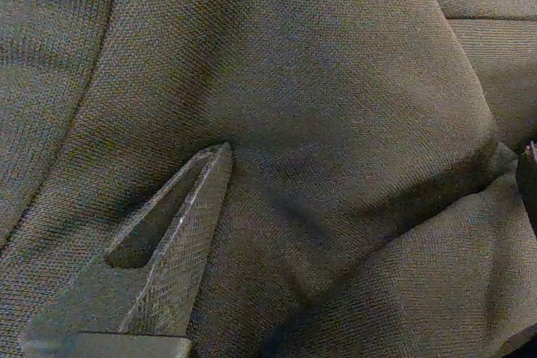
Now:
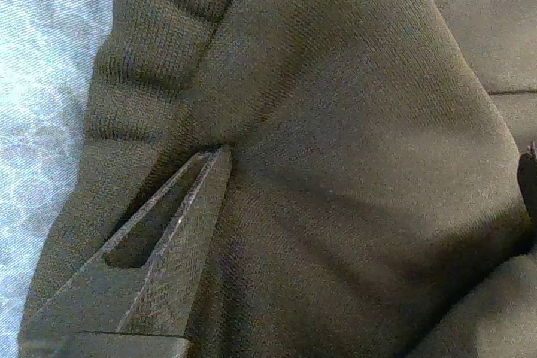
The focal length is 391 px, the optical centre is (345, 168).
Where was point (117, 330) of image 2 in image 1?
on the gripper
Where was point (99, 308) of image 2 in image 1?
on the gripper
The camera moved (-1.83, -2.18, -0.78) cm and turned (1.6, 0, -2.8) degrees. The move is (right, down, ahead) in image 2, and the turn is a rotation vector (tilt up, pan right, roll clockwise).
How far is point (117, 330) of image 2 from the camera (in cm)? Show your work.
Same point in image 1: it moves with the camera, so can't triangulate
Depth ≈ 4.8 cm
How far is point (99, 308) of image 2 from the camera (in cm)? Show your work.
Same point in image 1: it moves with the camera, so can't triangulate
Depth ≈ 5.0 cm
